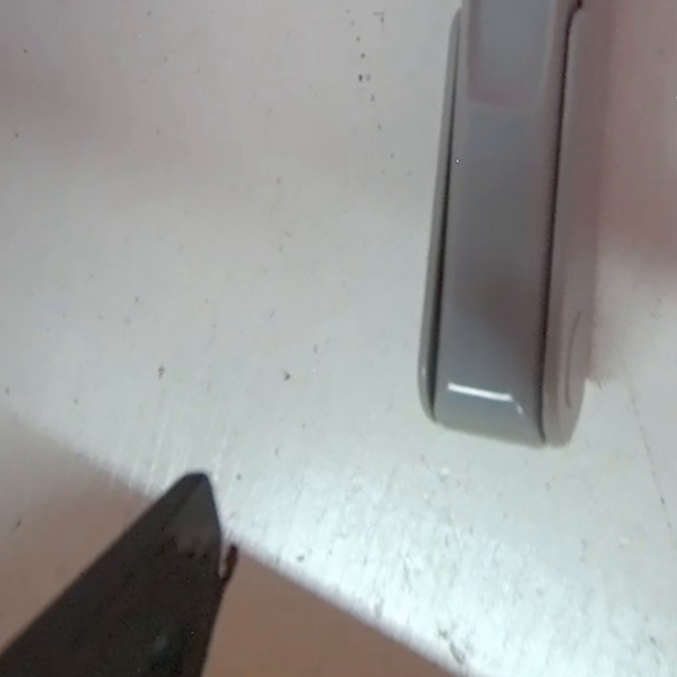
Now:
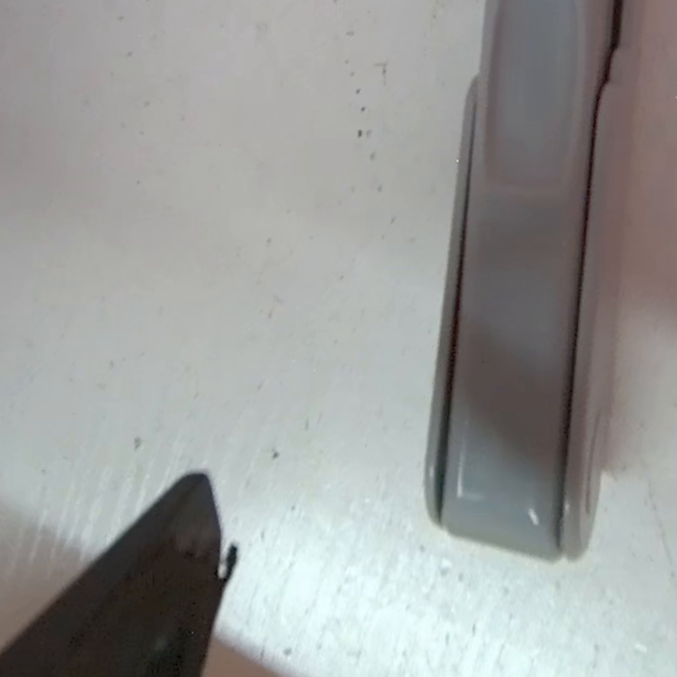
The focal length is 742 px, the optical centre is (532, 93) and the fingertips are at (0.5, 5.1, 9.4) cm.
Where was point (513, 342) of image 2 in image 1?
[495, 249]
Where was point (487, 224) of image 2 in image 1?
[470, 140]
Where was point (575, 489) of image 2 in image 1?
[554, 383]
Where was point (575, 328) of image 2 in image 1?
[551, 235]
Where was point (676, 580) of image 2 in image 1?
[656, 478]
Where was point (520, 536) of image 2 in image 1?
[506, 425]
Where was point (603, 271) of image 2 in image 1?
[579, 186]
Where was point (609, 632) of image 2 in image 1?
[595, 528]
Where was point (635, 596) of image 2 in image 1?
[619, 494]
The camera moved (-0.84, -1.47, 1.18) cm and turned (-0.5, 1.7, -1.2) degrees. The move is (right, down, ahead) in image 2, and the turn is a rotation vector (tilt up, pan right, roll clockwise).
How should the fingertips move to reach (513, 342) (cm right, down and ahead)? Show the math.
In image 1: (495, 249)
Lens distortion: small
Without the rotation = (495, 249) rotated by (0.5, -1.7, 1.2) degrees = (470, 242)
Disparity in y = 242 - 342 = -100 px
Pixels from centre = 242 - 93 = 149 px
Depth = (focal length * move down - pixels from centre * move ahead) / disparity = (742 * (-1.47) - 149 * 1.18) / (-100) = (-1090.74 - 175.82) / (-100) = -1266.56 / (-100) = 12.7 cm
Right of the camera ≈ -0.3 cm
Down from the camera ≈ 4.0 cm
Offset = (right, down, depth) - fingertips = (-0.3, 4.0, 12.7) - (0.5, 5.1, 9.4) = (-0.8, -1.1, 3.3) cm
Between the fingers? no
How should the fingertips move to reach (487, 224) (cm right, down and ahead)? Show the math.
In image 1: (470, 140)
Lens distortion: small
Without the rotation = (470, 140) rotated by (0.5, -1.7, 1.2) degrees = (447, 132)
Disparity in y = 132 - 224 = -92 px
Pixels from centre = 132 - 93 = 39 px
Depth = (focal length * move down - pixels from centre * move ahead) / disparity = (742 * (-1.47) - 39 * 1.18) / (-92) = (-1090.74 - 46.02) / (-92) = -1136.76 / (-92) = 12.4 cm
Right of the camera ≈ -0.8 cm
Down from the camera ≈ 2.0 cm
Offset = (right, down, depth) - fingertips = (-0.8, 2.0, 12.4) - (0.5, 5.1, 9.4) = (-1.3, -3.1, 3.0) cm
Between the fingers? no
